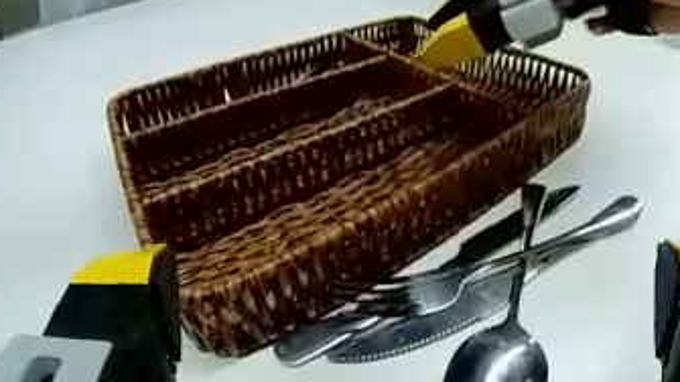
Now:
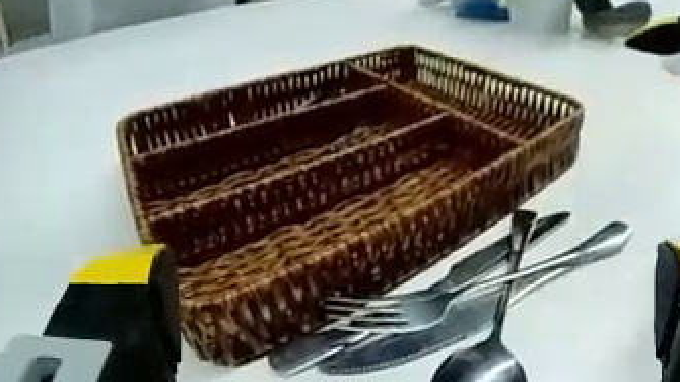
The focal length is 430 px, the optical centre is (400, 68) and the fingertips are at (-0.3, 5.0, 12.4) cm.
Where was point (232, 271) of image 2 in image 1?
[232, 254]
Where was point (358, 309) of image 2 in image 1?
[366, 293]
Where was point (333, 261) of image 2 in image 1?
[341, 241]
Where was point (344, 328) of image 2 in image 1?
[351, 313]
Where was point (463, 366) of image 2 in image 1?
[480, 350]
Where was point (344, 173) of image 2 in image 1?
[345, 148]
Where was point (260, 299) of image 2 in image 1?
[264, 286]
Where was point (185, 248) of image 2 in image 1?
[181, 233]
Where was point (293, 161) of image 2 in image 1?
[291, 137]
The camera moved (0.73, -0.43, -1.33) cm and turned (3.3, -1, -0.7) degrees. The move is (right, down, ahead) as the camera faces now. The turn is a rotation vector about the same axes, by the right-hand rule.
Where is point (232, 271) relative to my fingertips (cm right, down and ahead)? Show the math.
Same point in image 1: (232, 254)
Lens distortion: too large to triangulate
Depth ≈ 22.9 cm
Right of the camera ≈ -10.4 cm
Down from the camera ≈ 12.5 cm
From the fingertips = (right, down, depth) - fingertips = (-10.4, 12.5, 22.9) - (-0.3, 5.0, 12.4) = (-10.1, 7.5, 10.5) cm
Between the fingers? no
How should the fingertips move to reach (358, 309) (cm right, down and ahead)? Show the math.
Same point in image 1: (366, 293)
Lens distortion: too large to triangulate
Depth ≈ 21.1 cm
Right of the camera ≈ -2.3 cm
Down from the camera ≈ 13.4 cm
From the fingertips = (right, down, depth) - fingertips = (-2.3, 13.4, 21.1) - (-0.3, 5.0, 12.4) = (-2.0, 8.4, 8.7) cm
Between the fingers? no
